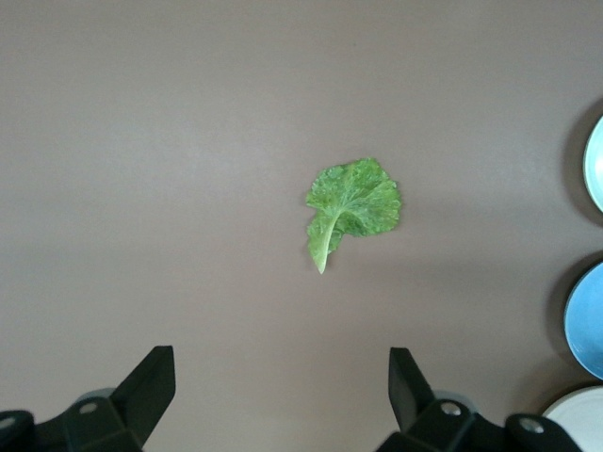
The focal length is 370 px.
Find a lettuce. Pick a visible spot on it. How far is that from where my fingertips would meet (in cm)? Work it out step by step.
Where the fingertips would meet: at (281, 368), depth ≈ 16.4 cm
Lettuce: at (353, 201), depth ≈ 51.2 cm
Forward = object depth − fingertip depth = 51.2 − 16.4 = 34.8 cm
Right of the fingertips ≈ 7.9 cm
Down from the fingertips ≈ -10.2 cm
Total distance = √(forward² + right² + down²) = √(34.8² + 7.9² + (-10.2)²) = 37.1 cm
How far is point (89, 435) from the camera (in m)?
0.10
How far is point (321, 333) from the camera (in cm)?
55.4
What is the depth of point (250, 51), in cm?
50.9
